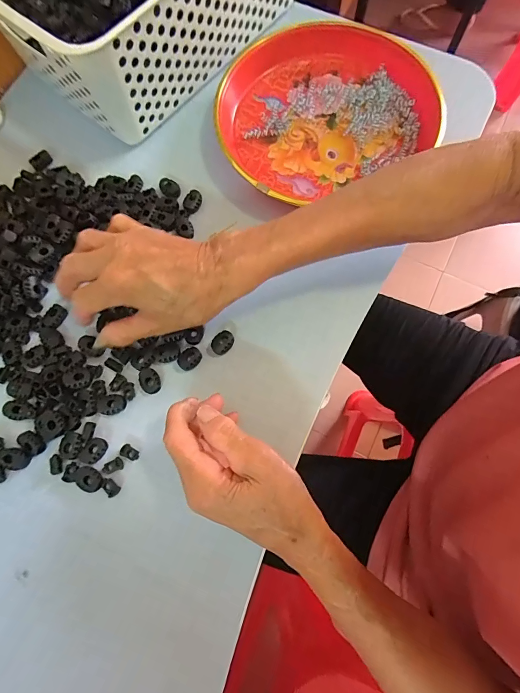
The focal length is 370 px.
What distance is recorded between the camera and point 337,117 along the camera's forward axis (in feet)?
1.258

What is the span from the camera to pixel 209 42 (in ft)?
1.172

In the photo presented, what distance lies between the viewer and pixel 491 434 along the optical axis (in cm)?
29.3

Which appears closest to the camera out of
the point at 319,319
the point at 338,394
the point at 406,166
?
the point at 406,166

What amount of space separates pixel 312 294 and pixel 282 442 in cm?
14.0

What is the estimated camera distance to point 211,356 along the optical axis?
0.323 meters

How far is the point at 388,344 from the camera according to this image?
1.669 ft

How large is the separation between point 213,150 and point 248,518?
351 millimetres

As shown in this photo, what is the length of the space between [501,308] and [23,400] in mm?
890

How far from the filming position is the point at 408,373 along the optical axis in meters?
0.498

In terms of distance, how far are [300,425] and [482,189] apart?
219 millimetres

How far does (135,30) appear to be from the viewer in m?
0.291

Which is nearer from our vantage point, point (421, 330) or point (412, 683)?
point (412, 683)

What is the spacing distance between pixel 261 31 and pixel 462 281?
920mm

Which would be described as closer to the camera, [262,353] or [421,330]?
[262,353]

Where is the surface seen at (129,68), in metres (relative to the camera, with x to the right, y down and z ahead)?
(-0.110, -0.234, 0.309)

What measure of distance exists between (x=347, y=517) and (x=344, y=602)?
0.236 meters

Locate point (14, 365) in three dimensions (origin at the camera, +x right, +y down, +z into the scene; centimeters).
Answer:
(-21.1, 1.6, 31.6)

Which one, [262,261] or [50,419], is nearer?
[262,261]

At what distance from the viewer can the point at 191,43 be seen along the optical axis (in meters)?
0.343

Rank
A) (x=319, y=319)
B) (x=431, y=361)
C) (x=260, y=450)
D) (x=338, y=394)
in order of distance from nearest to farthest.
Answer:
(x=260, y=450) < (x=319, y=319) < (x=431, y=361) < (x=338, y=394)

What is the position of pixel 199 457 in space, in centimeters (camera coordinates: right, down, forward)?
(-4.0, 7.3, 24.2)

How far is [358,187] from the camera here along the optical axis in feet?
0.901
